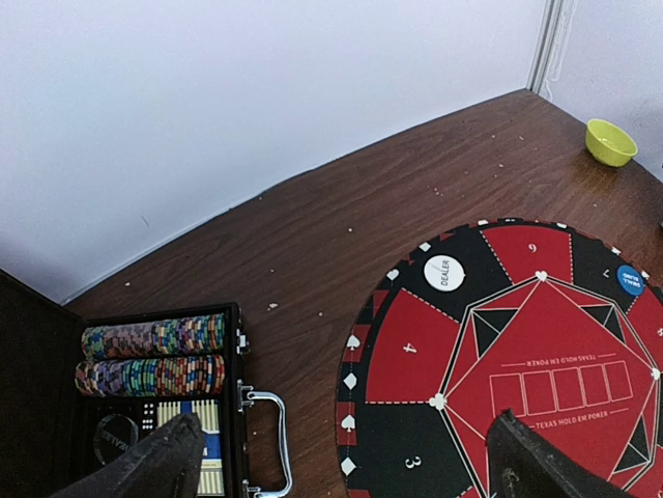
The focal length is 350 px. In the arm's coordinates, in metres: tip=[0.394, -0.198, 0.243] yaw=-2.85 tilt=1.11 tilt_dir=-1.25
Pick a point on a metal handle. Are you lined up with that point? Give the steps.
Metal handle: at (252, 394)
Going straight down, the gripper lands at: (359, 475)
Gap right in the image ≈ -0.099 m
Gap up in the image ≈ 0.070 m
Image right, in the arm's axes = (cos(yaw), sin(yaw)) = (cos(-2.85), sin(-2.85)) = (-0.958, -0.287)
Image up, in the arm's axes = (-sin(yaw), cos(yaw)) = (0.287, -0.958)
Move = gap right * image right + gap up * image up = -0.099 * (-0.958, -0.287) + 0.070 * (0.287, -0.958) = (0.115, -0.039) m
Goal = tip + move = (0.394, -0.198) + (0.115, -0.039) = (0.509, -0.237) m
Length of the move = sqrt(0.115^2 + (-0.039)^2) = 0.121 m
Lined up (within 0.02 m)? 0.121 >= 0.02, so no
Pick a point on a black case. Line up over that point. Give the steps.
Black case: at (52, 337)
Going straight down, the gripper lands at: (359, 475)
Gap right in the image ≈ -0.342 m
Gap up in the image ≈ 0.093 m
Image right, in the arm's axes = (cos(yaw), sin(yaw)) = (cos(-2.85), sin(-2.85)) = (-0.958, -0.287)
Image up, in the arm's axes = (-sin(yaw), cos(yaw)) = (0.287, -0.958)
Move = gap right * image right + gap up * image up = -0.342 * (-0.958, -0.287) + 0.093 * (0.287, -0.958) = (0.354, 0.009) m
Goal = tip + move = (0.394, -0.198) + (0.354, 0.009) = (0.748, -0.189) m
Length of the move = sqrt(0.354^2 + 0.009^2) = 0.354 m
Lined up before the move (within 0.02 m)? 0.354 >= 0.02, so no
